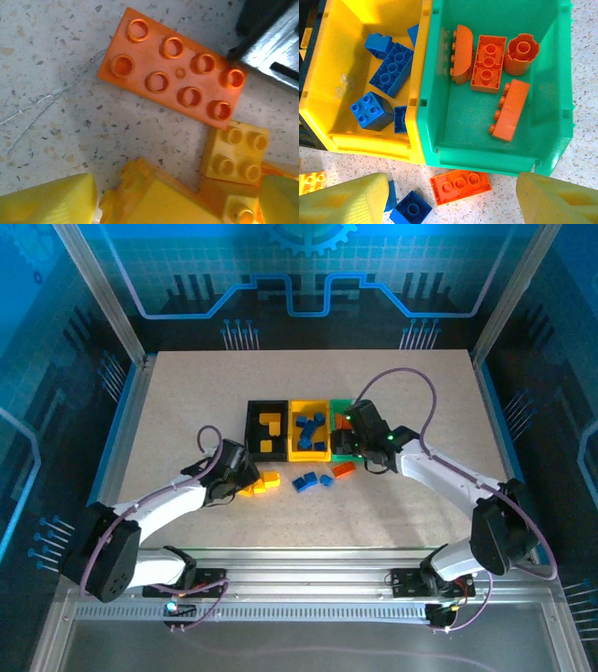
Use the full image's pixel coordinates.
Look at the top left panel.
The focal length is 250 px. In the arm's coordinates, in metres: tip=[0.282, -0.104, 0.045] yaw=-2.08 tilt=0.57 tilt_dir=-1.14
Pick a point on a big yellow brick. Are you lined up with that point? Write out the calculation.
Big yellow brick: pixel (161, 217)
Going straight down, the gripper lands at: (173, 183)
Error right in the picture ≈ -0.006 m
Error up in the picture ≈ -0.012 m
Picture right, in the arm's axes = (cos(yaw), sin(yaw)) = (cos(-2.08), sin(-2.08)) = (-0.487, -0.873)
Picture up, in the arm's axes = (-sin(yaw), cos(yaw)) = (0.873, -0.487)
Move = error right × picture right + error up × picture up = -0.006 × (-0.487, -0.873) + (-0.012) × (0.873, -0.487) = (-0.008, 0.011) m
Goal = tip + move = (0.282, -0.104) + (-0.008, 0.011) = (0.274, -0.093) m
Length of the move = √((-0.008)² + 0.011²) = 0.014 m
Lined up (within 0.02 m)? 0.014 < 0.02, so yes
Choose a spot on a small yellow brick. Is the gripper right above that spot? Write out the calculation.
Small yellow brick: pixel (234, 152)
Going straight down, the gripper lands at: (173, 183)
Error right in the picture ≈ 0.040 m
Error up in the picture ≈ 0.004 m
Picture right, in the arm's axes = (cos(yaw), sin(yaw)) = (cos(-2.08), sin(-2.08)) = (-0.487, -0.873)
Picture up, in the arm's axes = (-sin(yaw), cos(yaw)) = (0.873, -0.487)
Move = error right × picture right + error up × picture up = 0.040 × (-0.487, -0.873) + 0.004 × (0.873, -0.487) = (-0.016, -0.037) m
Goal = tip + move = (0.282, -0.104) + (-0.016, -0.037) = (0.266, -0.141) m
Length of the move = √((-0.016)² + (-0.037)²) = 0.040 m
Lined up (within 0.02 m)? 0.040 ≥ 0.02, so no
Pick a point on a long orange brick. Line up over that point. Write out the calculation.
Long orange brick: pixel (172, 71)
Going straight down, the gripper lands at: (173, 183)
Error right in the picture ≈ 0.002 m
Error up in the picture ≈ 0.045 m
Picture right, in the arm's axes = (cos(yaw), sin(yaw)) = (cos(-2.08), sin(-2.08)) = (-0.487, -0.873)
Picture up, in the arm's axes = (-sin(yaw), cos(yaw)) = (0.873, -0.487)
Move = error right × picture right + error up × picture up = 0.002 × (-0.487, -0.873) + 0.045 × (0.873, -0.487) = (0.038, -0.024) m
Goal = tip + move = (0.282, -0.104) + (0.038, -0.024) = (0.320, -0.128) m
Length of the move = √(0.038² + (-0.024)²) = 0.045 m
Lined up before moving (within 0.02 m)? 0.045 ≥ 0.02, so no
